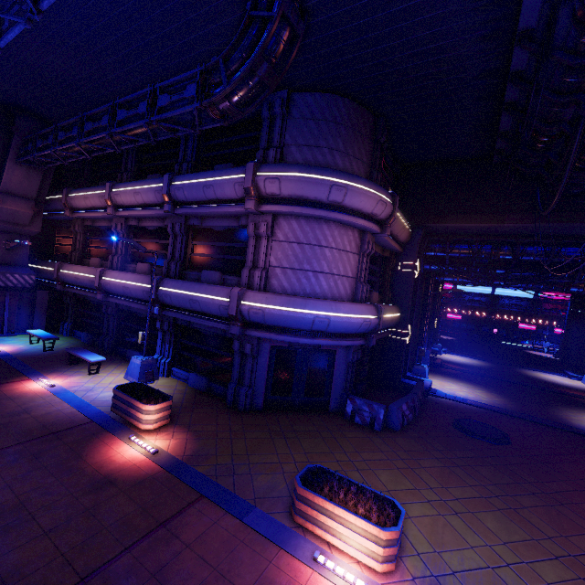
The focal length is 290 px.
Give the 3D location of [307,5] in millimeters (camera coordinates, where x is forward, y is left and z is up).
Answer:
(7977, -411, 7839)

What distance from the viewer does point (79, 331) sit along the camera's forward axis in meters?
18.9

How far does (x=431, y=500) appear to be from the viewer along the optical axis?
7543 mm

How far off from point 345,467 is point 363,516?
297cm

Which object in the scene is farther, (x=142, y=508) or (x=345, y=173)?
(x=345, y=173)

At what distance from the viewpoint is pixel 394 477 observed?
831cm

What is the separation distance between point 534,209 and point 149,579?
18.1 meters

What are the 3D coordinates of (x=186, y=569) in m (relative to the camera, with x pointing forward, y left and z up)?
(5.00, 1.82, -4.74)

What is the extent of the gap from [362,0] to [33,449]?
14.5 metres

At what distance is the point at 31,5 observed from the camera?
19.1 ft

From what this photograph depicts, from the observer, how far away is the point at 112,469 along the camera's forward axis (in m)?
7.22

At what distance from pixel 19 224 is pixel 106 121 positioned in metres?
11.7

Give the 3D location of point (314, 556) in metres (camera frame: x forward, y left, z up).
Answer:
(5.45, -0.42, -4.91)

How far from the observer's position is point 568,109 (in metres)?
8.91

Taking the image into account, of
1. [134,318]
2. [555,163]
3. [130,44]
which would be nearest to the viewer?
[130,44]

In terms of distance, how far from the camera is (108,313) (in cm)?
1680

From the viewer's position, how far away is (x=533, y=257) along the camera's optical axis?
54.3ft

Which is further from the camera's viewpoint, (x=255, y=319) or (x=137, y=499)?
(x=255, y=319)

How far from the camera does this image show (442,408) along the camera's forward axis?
47.3 feet

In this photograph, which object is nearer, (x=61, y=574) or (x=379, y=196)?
(x=61, y=574)

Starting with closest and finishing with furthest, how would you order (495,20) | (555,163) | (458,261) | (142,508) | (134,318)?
(142,508)
(495,20)
(555,163)
(134,318)
(458,261)

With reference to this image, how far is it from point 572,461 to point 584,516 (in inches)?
155

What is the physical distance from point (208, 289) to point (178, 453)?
5816 mm
